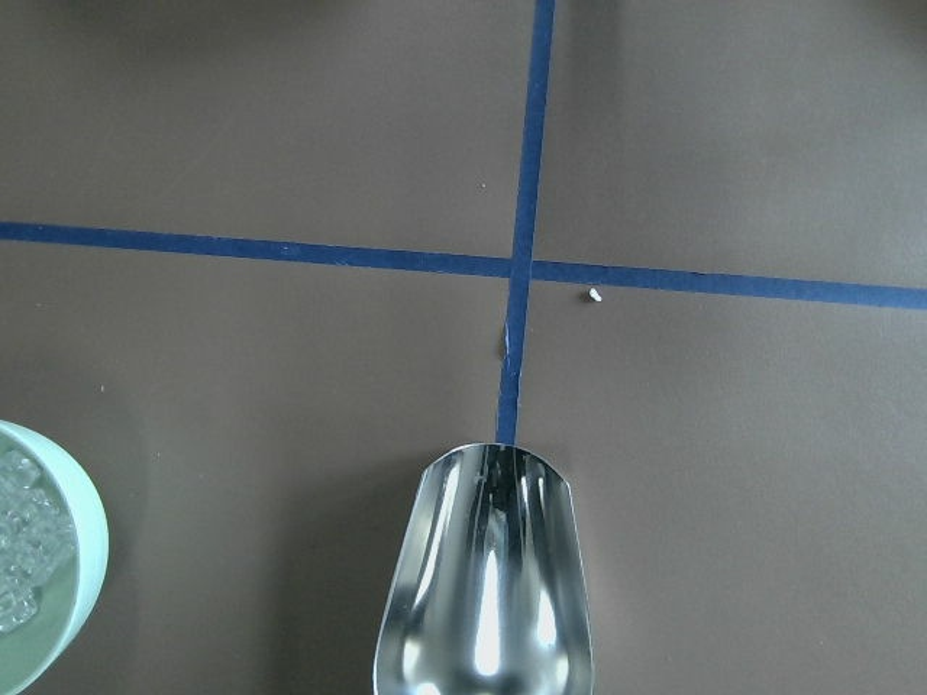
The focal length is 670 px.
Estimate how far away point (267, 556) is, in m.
0.346
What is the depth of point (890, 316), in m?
0.326
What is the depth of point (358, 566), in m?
0.343
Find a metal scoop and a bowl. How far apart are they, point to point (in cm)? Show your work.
Metal scoop: at (484, 579), depth ≈ 31.5 cm
Bowl: at (90, 552), depth ≈ 31.5 cm
Difference in the image plane ≈ 18.6 cm
Depth difference = 31.5 − 31.5 = 0.0 cm
Straight-line distance = √(difference in the image plane² + depth difference²) = √(18.6² + 0.0²) = 18.6 cm
